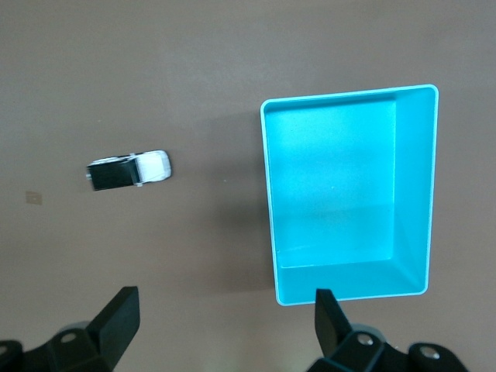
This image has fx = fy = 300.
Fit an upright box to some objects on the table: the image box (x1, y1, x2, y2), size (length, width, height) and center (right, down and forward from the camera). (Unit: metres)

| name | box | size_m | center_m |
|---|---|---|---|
| white toy car | [87, 150, 171, 191] | [0.116, 0.049, 0.066] | [-0.192, -0.029, 0.499] |

